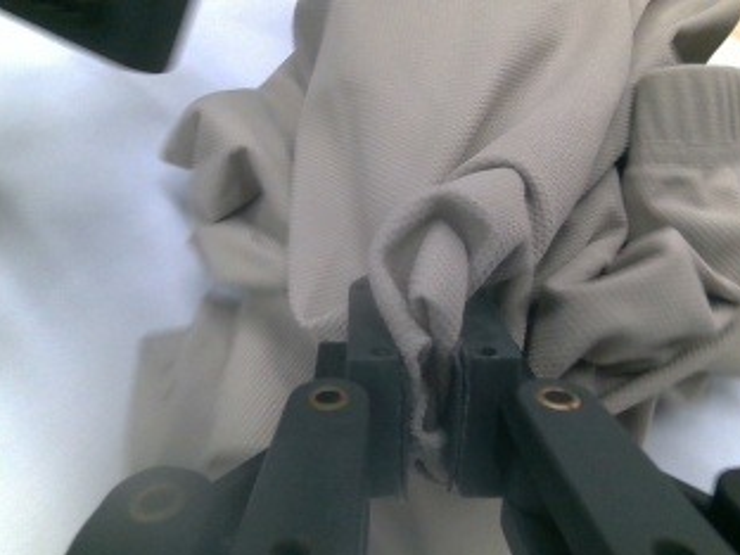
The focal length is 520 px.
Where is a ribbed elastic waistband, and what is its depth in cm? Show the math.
Location: (712, 112)
Endpoints: (728, 69), (728, 152)
Size in pixels = 152 − 69 = 83 px
True size ≈ 1.7 cm
Distance from the camera = focal length × true size ÷ size in pixels = 520 × 1.7 ÷ 83 = 10.7 cm
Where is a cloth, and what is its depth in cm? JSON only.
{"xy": [492, 145], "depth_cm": 9.4}
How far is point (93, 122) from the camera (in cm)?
22.3
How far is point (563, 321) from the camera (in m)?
0.103
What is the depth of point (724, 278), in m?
0.105
